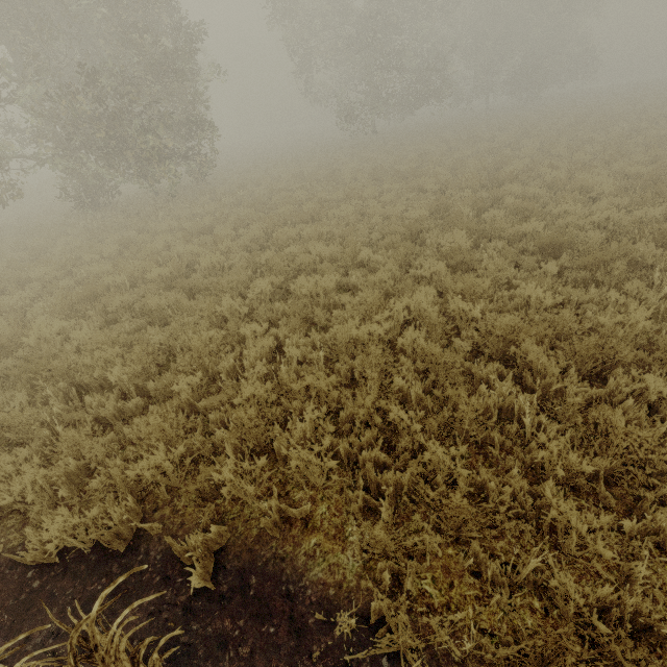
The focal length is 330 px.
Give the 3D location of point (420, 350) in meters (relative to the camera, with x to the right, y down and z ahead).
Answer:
(1.26, 0.25, 4.81)

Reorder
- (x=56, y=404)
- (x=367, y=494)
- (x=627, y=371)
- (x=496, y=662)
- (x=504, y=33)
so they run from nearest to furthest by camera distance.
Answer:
1. (x=496, y=662)
2. (x=367, y=494)
3. (x=627, y=371)
4. (x=56, y=404)
5. (x=504, y=33)

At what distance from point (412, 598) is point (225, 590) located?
5.37ft

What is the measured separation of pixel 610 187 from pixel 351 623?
11874 mm

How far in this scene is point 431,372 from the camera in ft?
15.1

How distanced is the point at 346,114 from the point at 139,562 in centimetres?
3169

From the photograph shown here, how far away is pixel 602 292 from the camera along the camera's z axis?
18.2 feet

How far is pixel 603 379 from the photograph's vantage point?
4336mm

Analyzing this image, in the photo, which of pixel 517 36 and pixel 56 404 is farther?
pixel 517 36

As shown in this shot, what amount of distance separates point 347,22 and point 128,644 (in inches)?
1377

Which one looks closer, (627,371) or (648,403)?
(648,403)

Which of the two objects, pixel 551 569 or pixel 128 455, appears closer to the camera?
pixel 551 569

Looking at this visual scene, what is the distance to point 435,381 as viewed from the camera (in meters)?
4.73

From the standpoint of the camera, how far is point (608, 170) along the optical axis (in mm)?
11398

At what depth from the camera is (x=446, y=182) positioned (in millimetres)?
12047

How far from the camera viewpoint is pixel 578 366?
4.27 metres

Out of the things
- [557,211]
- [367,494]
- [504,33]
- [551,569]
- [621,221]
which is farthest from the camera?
[504,33]

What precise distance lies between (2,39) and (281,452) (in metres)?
22.0

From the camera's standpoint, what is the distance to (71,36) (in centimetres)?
1491

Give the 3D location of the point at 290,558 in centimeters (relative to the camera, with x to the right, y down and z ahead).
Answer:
(-41, 210, 312)
